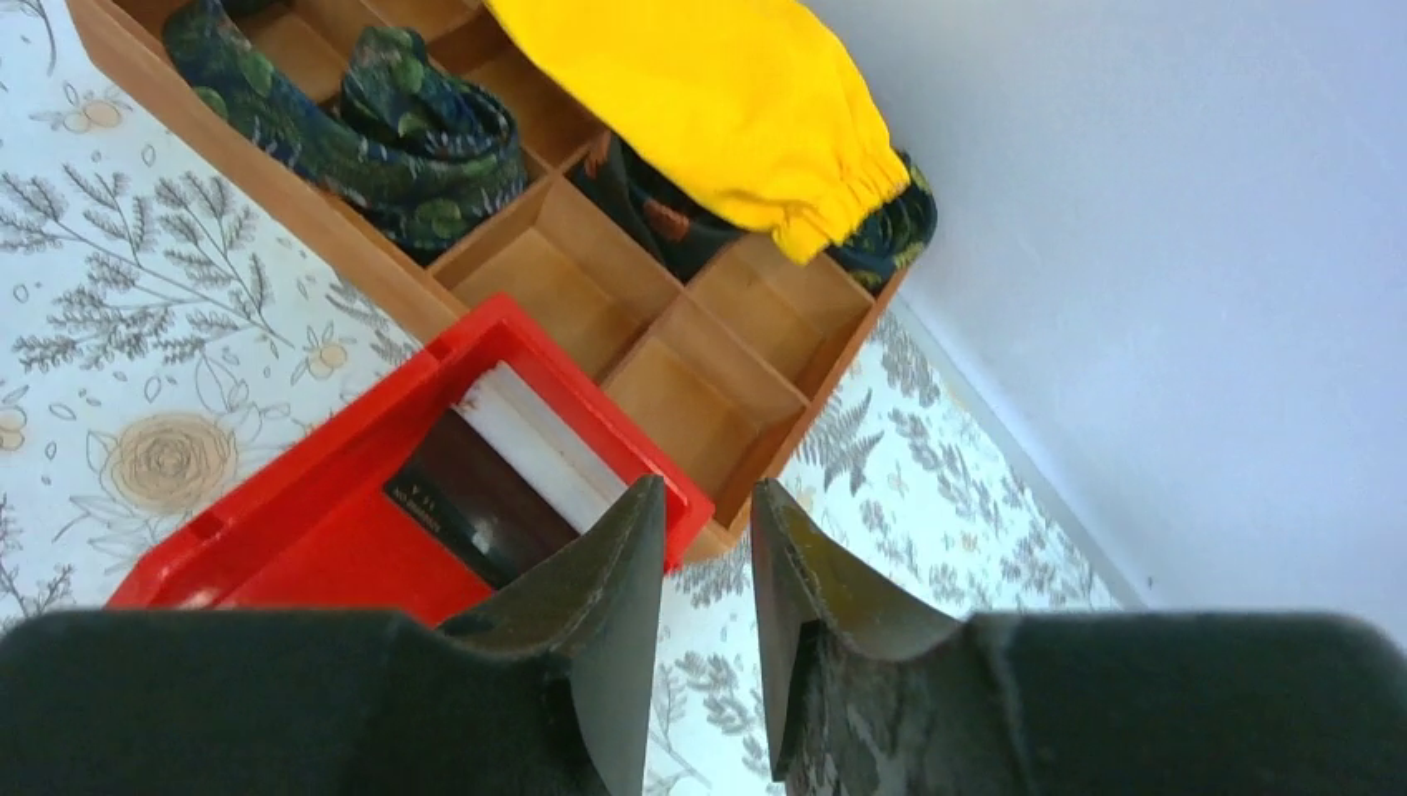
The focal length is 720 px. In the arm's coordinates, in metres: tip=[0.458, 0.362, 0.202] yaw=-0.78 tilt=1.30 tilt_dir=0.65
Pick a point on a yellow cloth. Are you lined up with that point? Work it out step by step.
Yellow cloth: pixel (696, 100)
Spot straight below the gripper: (514, 602)
Gap right in the image: about 0.041 m
Gap up in the image: about 0.220 m
Image right, in the arm's axes = (cos(yaw), sin(yaw)) = (cos(-0.78), sin(-0.78)) = (0.711, -0.703)
Image up, in the arm's axes = (-sin(yaw), cos(yaw)) = (0.703, 0.711)
Move = gap right * image right + gap up * image up = 0.041 * (0.711, -0.703) + 0.220 * (0.703, 0.711) = (0.184, 0.128) m
New position = tip + move = (0.458, 0.362) + (0.184, 0.128) = (0.642, 0.490) m
Length of the move = sqrt(0.184^2 + 0.128^2) = 0.224 m
Lined up (within 0.02 m)? 0.224 >= 0.02, so no
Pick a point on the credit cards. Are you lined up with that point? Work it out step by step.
Credit cards: pixel (481, 481)
Spot straight below the gripper: (514, 602)
Gap right in the image: about -0.025 m
Gap up in the image: about 0.041 m
Image right, in the arm's axes = (cos(yaw), sin(yaw)) = (cos(-0.78), sin(-0.78)) = (0.711, -0.703)
Image up, in the arm's axes = (-sin(yaw), cos(yaw)) = (0.703, 0.711)
Move = gap right * image right + gap up * image up = -0.025 * (0.711, -0.703) + 0.041 * (0.703, 0.711) = (0.011, 0.047) m
New position = tip + move = (0.458, 0.362) + (0.011, 0.047) = (0.469, 0.409) m
Length of the move = sqrt(0.011^2 + 0.047^2) = 0.048 m
Lined up (within 0.02 m)? 0.048 >= 0.02, so no
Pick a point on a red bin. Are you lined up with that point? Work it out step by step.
Red bin: pixel (249, 531)
Spot straight below the gripper: (514, 602)
Gap right in the image: about -0.098 m
Gap up in the image: about 0.010 m
Image right, in the arm's axes = (cos(yaw), sin(yaw)) = (cos(-0.78), sin(-0.78)) = (0.711, -0.703)
Image up, in the arm's axes = (-sin(yaw), cos(yaw)) = (0.703, 0.711)
Move = gap right * image right + gap up * image up = -0.098 * (0.711, -0.703) + 0.010 * (0.703, 0.711) = (-0.063, 0.076) m
New position = tip + move = (0.458, 0.362) + (-0.063, 0.076) = (0.395, 0.438) m
Length of the move = sqrt((-0.063)^2 + 0.076^2) = 0.099 m
Lined up (within 0.02 m)? 0.099 >= 0.02, so no
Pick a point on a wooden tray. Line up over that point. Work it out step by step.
Wooden tray: pixel (696, 365)
Spot straight below the gripper: (514, 602)
Gap right in the image: about 0.081 m
Gap up in the image: about 0.127 m
Image right, in the arm's axes = (cos(yaw), sin(yaw)) = (cos(-0.78), sin(-0.78)) = (0.711, -0.703)
Image up, in the arm's axes = (-sin(yaw), cos(yaw)) = (0.703, 0.711)
Move = gap right * image right + gap up * image up = 0.081 * (0.711, -0.703) + 0.127 * (0.703, 0.711) = (0.147, 0.033) m
New position = tip + move = (0.458, 0.362) + (0.147, 0.033) = (0.605, 0.395) m
Length of the move = sqrt(0.147^2 + 0.033^2) = 0.151 m
Lined up before moving (within 0.02 m)? 0.151 >= 0.02, so no
